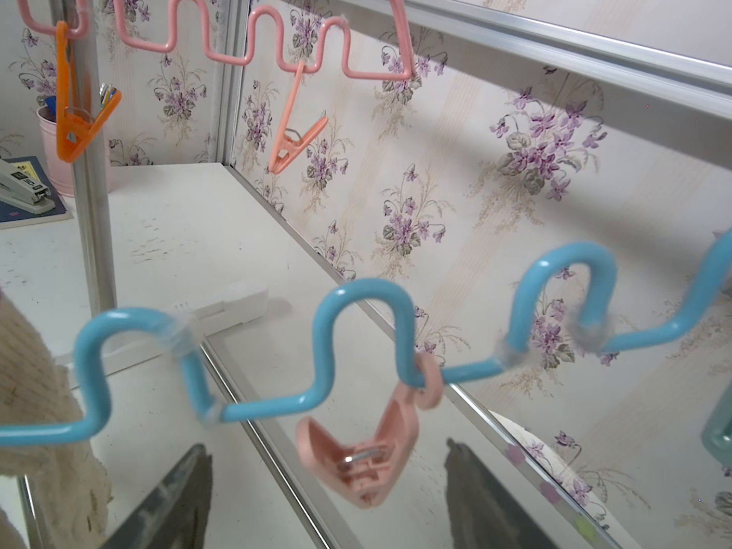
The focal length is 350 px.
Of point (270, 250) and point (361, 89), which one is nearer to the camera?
point (361, 89)

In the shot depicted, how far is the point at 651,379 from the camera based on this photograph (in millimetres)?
424

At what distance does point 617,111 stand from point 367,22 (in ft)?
1.170

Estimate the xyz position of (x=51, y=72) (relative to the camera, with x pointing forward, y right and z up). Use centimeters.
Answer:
(54.7, -56.1, 33.6)

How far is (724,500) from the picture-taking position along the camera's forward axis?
402 millimetres

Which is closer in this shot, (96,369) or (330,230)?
(96,369)

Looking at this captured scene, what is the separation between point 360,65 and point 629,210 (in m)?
0.407

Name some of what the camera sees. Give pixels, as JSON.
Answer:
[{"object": "beige glove", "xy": [9, 385]}, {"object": "pink clip", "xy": [363, 478]}]

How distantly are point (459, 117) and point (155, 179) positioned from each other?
569 millimetres

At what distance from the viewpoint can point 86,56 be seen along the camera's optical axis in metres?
0.195

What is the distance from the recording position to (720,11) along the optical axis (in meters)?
0.328

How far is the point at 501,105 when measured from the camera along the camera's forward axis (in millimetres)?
449

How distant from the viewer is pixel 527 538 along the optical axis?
2.71 inches

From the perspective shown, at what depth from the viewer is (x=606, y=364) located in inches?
17.61

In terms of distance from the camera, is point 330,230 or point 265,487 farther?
point 330,230

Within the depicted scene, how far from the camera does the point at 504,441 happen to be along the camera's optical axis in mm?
479

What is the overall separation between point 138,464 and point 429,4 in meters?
0.543

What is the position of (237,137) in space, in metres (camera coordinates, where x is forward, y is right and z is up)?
(0.807, -0.314, 0.311)
